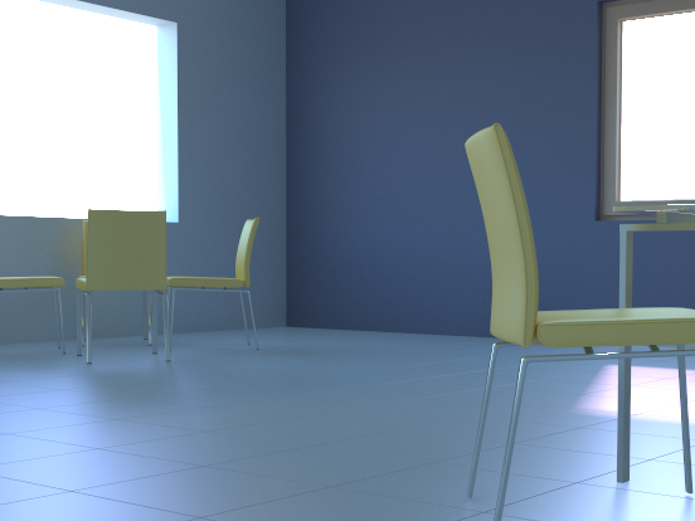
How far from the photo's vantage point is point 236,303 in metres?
7.68

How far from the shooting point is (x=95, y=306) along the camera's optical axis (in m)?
6.83

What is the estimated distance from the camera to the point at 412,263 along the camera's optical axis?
7.29m

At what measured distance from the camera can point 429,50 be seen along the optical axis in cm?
720

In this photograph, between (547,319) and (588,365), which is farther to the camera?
(588,365)

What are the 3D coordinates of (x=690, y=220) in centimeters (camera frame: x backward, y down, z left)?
(-236, -9, -74)

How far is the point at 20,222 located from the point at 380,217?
2.27 meters

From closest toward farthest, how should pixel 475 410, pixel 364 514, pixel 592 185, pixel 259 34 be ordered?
pixel 364 514 → pixel 475 410 → pixel 592 185 → pixel 259 34

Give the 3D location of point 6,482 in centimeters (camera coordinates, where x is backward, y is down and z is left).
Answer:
(-241, 47, 72)

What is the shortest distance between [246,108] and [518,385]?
6.13 meters

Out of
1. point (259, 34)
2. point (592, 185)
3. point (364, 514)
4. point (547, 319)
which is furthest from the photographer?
point (259, 34)

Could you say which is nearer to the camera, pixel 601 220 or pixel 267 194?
pixel 601 220

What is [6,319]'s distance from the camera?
6.39 metres

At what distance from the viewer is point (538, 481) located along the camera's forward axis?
7.73 feet

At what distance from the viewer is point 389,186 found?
7.42 metres

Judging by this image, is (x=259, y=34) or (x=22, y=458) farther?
(x=259, y=34)

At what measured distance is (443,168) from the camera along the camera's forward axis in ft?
23.4

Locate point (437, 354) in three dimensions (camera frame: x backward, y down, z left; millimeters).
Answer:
(-5656, 477, -458)

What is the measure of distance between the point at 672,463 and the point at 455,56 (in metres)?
4.86

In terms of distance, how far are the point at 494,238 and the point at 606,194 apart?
4596 mm

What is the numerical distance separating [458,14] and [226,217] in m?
2.04

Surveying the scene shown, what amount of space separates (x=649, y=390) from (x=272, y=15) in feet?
15.7

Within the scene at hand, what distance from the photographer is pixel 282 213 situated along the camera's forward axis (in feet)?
26.3
